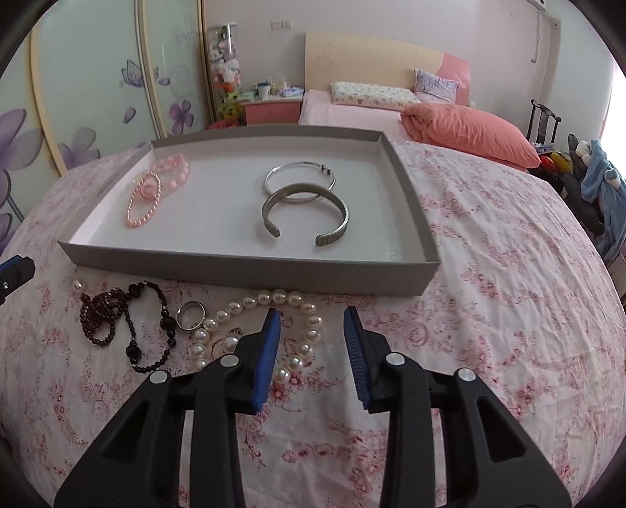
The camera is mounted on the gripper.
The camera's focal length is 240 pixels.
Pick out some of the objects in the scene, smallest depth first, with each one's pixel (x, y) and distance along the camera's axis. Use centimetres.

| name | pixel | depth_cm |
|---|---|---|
| white pearl bracelet | [200, 337] | 12.4 |
| silver ring | [322, 240] | 16.8 |
| gray white tray | [211, 230] | 18.3 |
| pink bead bracelet | [177, 165] | 24.3 |
| coral pink pillow | [461, 128] | 79.3 |
| floral white pillow | [343, 93] | 137.4 |
| floral white pillow | [429, 87] | 144.0 |

